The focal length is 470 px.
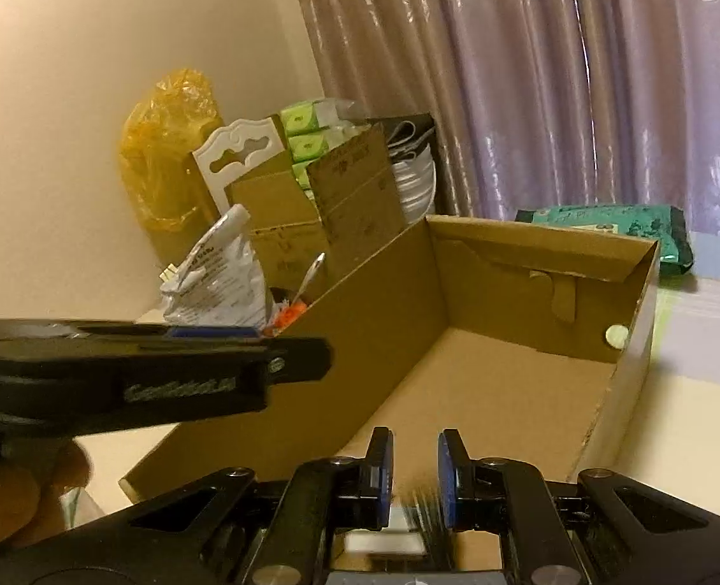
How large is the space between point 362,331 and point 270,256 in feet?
2.553

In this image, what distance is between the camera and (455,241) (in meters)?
0.395

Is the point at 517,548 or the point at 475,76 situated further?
the point at 475,76

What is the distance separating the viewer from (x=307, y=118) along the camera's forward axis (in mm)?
1214

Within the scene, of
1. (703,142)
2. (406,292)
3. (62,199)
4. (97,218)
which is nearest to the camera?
(406,292)

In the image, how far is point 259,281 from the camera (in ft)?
3.343

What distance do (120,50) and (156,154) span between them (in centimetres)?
39.7

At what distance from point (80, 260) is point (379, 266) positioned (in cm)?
120.0

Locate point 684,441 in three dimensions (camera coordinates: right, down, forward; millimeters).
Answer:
(230, 105, 271)

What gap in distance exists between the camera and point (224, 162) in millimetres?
1235

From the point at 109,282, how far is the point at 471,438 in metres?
1.301

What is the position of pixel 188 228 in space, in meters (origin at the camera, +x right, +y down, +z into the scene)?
(-0.492, -0.186, 1.295)

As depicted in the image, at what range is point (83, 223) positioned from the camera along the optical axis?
1.213 metres

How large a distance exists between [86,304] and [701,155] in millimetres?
1806

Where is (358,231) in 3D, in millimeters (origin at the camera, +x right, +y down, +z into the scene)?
(-5, -145, 1137)

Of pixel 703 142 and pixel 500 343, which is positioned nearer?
pixel 500 343

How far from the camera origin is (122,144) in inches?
47.47

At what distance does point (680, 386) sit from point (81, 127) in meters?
1.455

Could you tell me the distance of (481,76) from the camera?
1.293 metres

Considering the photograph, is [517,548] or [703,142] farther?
[703,142]

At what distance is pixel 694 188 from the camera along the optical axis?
1.083 metres

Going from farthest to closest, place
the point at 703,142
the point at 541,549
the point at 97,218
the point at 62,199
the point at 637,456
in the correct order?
the point at 97,218 > the point at 62,199 > the point at 703,142 > the point at 637,456 > the point at 541,549

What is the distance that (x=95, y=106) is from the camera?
1.160 meters
